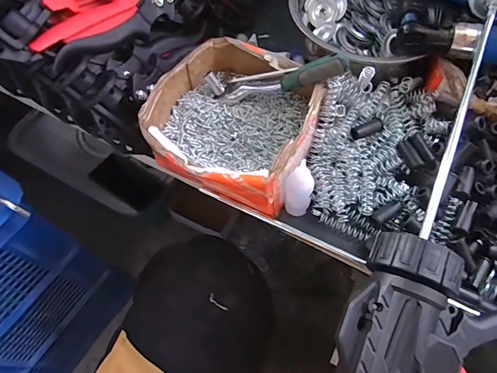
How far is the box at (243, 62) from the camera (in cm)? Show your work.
Edge pixels: (156, 82), (307, 151)
Actual size parallel to the image plane ≈ 17.3 cm
Apparent size = √((307 − 156)² + (151 − 82)²) = 166 px
Focal length ≈ 360 px
Depth = focal length × actual size / apparent size = 360 × 17.3 / 166 = 37.5 cm
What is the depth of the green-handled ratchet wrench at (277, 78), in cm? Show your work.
Edge pixels: (209, 88), (347, 68)
Actual size parallel to the image plane ≈ 14.3 cm
Apparent size = √((347 − 209)² + (88 − 68)²) = 139 px
Depth = focal length × actual size / apparent size = 360 × 14.3 / 139 = 37.0 cm
